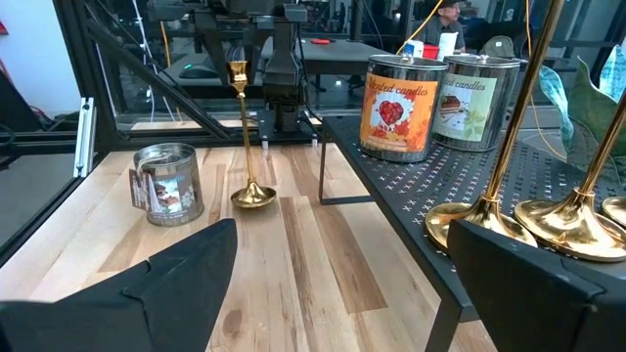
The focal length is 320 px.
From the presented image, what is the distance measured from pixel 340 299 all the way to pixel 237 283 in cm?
11.2

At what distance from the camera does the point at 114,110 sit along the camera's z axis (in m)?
0.636

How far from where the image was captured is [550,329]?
0.220 ft

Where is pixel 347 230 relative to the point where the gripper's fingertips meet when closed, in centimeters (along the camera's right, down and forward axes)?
(3.0, 5.6, 32.5)

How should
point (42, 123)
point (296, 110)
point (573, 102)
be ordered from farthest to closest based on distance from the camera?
point (42, 123) > point (296, 110) > point (573, 102)

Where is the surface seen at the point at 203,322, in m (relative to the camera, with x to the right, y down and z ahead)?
(-0.030, 0.038, 0.082)

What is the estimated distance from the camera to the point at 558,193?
0.879 feet

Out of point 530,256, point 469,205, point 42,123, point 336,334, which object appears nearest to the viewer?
point 530,256

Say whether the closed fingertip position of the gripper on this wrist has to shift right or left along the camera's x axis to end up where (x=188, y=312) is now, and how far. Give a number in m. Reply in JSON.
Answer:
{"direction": "left", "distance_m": 0.041}

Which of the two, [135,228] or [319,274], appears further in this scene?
[135,228]

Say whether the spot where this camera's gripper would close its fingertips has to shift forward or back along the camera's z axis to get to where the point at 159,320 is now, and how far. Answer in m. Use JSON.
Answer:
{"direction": "back", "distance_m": 0.047}

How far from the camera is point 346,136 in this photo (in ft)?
1.193

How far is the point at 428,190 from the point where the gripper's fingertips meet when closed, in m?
0.174

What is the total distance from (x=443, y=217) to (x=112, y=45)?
0.628 metres

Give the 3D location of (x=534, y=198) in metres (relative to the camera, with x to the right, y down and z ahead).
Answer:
(0.177, 0.018, 0.258)

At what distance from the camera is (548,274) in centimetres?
6.7

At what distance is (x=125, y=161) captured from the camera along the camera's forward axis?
59.5 centimetres

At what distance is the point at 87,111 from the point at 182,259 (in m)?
0.647

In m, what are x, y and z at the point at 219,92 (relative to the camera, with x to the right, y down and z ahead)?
(-0.305, -0.258, 0.977)

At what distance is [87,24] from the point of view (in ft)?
1.809

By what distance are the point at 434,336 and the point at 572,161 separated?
289 millimetres

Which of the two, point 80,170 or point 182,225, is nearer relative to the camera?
point 182,225

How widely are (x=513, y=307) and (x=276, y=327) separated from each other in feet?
0.853

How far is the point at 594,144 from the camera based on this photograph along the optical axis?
318 millimetres

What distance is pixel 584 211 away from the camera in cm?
20.5

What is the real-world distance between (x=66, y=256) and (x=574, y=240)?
0.489 metres

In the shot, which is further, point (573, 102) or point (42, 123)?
point (42, 123)
